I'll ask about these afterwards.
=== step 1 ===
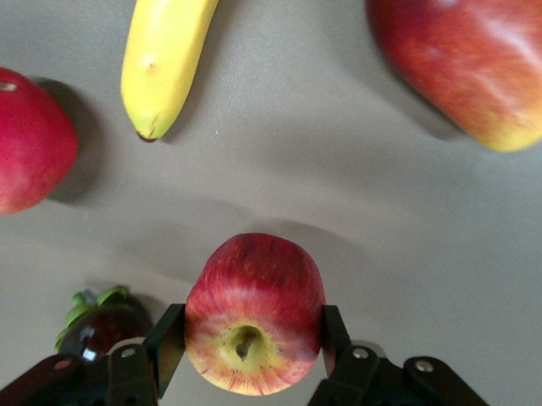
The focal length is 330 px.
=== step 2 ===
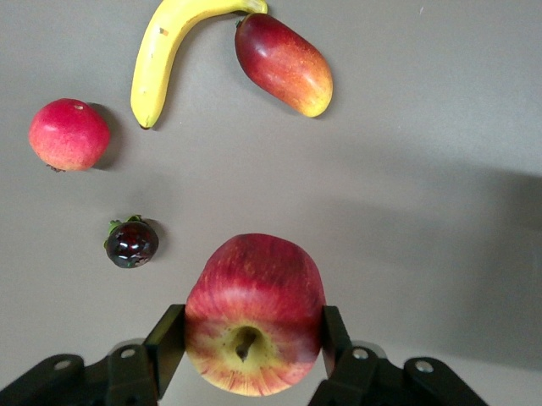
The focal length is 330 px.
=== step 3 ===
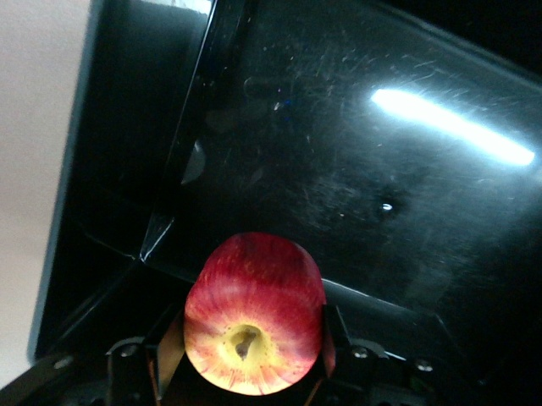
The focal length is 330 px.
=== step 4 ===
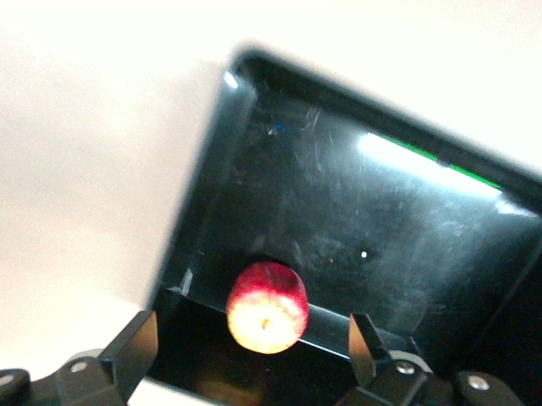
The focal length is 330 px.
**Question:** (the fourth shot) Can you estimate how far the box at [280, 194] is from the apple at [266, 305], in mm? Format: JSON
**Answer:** {"result_mm": 96}

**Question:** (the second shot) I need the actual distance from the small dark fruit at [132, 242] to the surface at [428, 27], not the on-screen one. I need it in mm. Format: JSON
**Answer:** {"result_mm": 414}

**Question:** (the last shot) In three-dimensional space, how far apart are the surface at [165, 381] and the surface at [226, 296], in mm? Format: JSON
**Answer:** {"result_mm": 94}

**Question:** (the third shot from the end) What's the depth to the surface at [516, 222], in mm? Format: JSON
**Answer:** {"result_mm": 403}

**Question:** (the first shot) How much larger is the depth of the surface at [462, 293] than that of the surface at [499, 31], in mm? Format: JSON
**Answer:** {"result_mm": 95}

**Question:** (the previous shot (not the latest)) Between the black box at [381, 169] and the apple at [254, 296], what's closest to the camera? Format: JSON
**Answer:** {"result": "apple"}

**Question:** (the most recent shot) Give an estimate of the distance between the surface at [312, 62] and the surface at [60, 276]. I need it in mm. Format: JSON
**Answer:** {"result_mm": 313}

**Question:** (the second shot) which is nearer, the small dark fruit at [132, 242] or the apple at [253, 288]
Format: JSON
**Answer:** {"result": "apple"}

